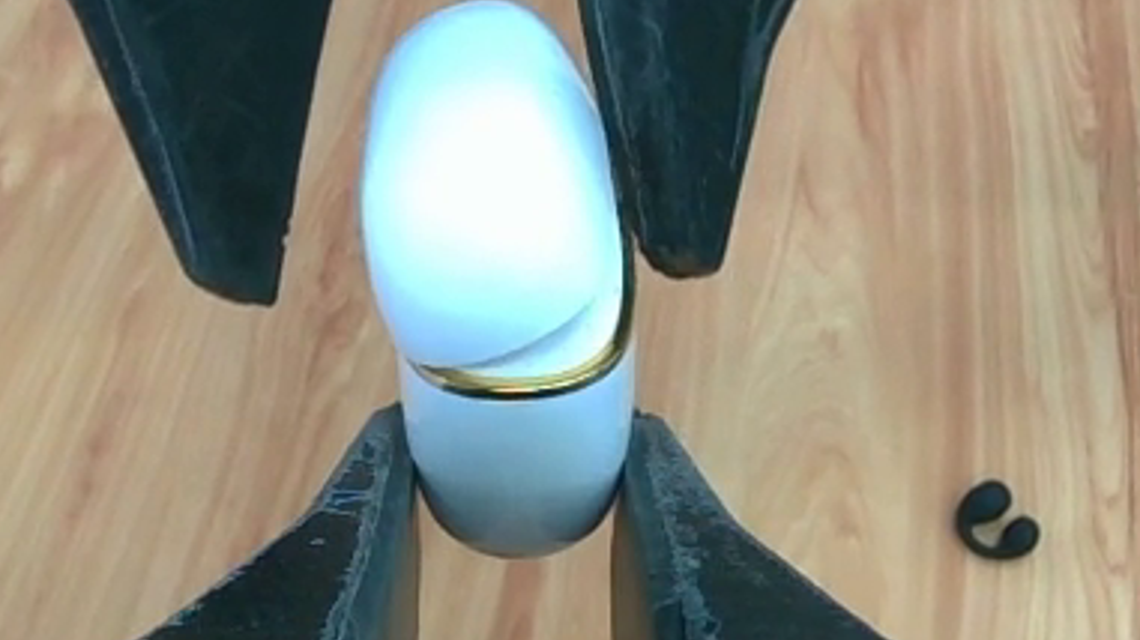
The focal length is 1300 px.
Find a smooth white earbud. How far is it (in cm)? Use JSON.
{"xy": [483, 198], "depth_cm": 11.0}
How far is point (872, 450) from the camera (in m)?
0.454
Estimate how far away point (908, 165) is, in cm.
52.5
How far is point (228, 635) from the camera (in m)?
0.083
